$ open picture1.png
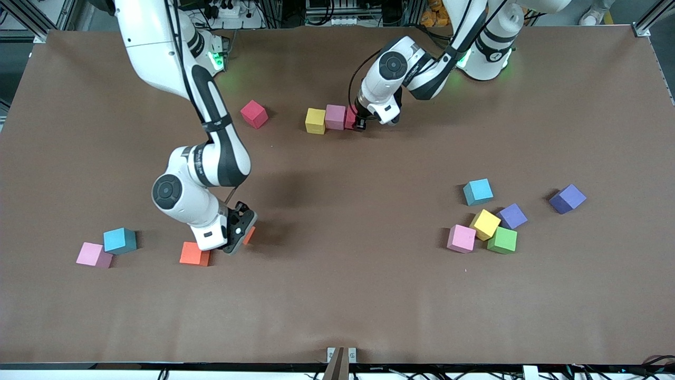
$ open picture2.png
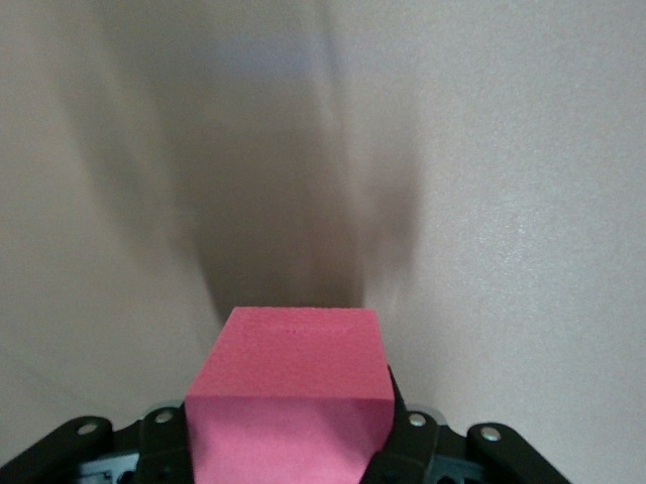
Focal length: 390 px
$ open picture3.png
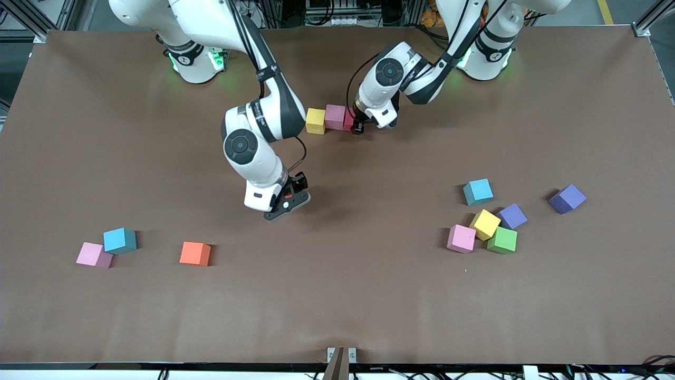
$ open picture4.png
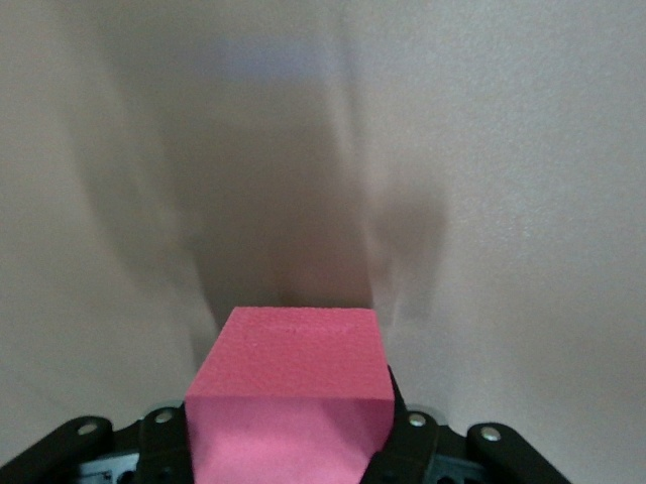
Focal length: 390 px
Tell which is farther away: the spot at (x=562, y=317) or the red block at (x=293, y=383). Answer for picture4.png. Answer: the spot at (x=562, y=317)
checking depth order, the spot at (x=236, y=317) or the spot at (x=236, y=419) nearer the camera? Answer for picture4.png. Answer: the spot at (x=236, y=419)
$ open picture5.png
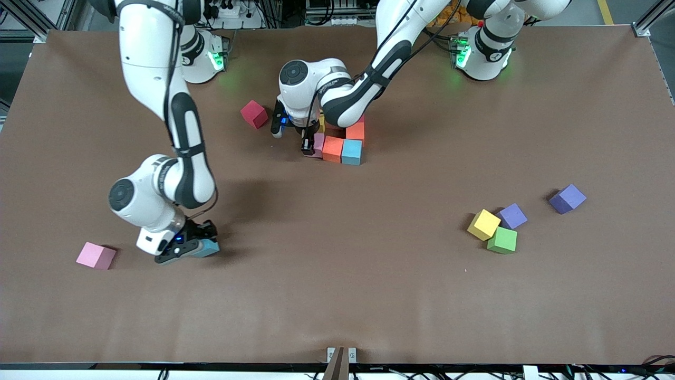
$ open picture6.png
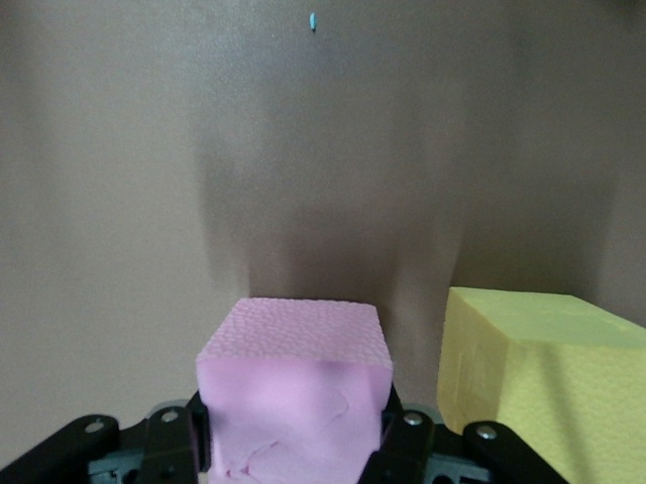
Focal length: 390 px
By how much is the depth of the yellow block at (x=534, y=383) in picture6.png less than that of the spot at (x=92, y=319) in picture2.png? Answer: 9.1 cm
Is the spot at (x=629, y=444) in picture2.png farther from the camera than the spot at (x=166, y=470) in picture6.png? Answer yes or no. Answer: yes
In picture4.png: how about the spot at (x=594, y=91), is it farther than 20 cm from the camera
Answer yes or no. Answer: no
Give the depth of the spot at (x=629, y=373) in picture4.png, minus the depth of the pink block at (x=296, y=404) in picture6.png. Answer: 3.9 cm
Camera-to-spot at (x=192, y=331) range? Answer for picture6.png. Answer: 18.6 cm
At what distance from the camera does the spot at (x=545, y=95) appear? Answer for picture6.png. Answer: 16.4 cm
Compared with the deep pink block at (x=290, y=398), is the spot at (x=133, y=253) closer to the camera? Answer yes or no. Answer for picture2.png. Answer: no
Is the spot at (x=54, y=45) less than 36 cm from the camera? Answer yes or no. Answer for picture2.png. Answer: yes
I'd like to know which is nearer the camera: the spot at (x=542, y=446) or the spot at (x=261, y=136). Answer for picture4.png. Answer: the spot at (x=261, y=136)
